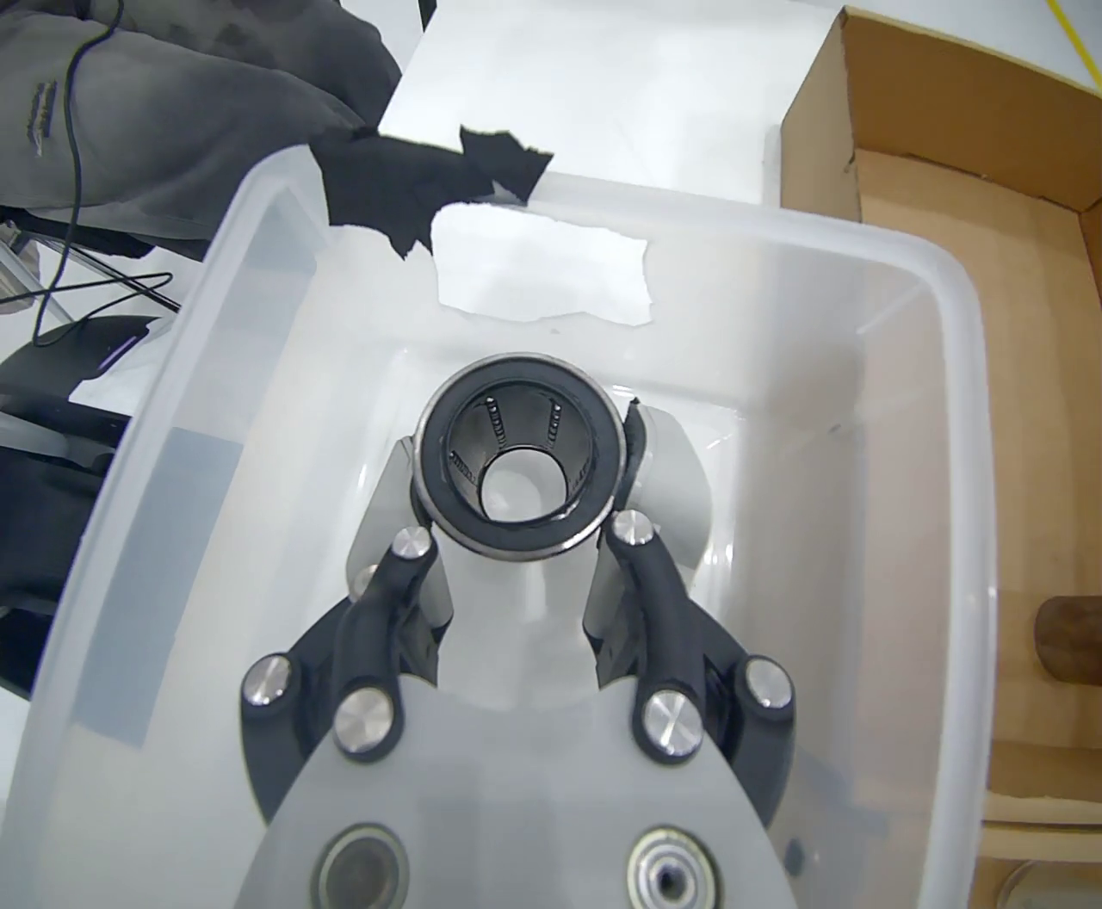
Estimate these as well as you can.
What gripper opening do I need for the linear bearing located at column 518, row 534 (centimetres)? 5.4 cm
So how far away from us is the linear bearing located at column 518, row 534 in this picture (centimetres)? 9.9 cm
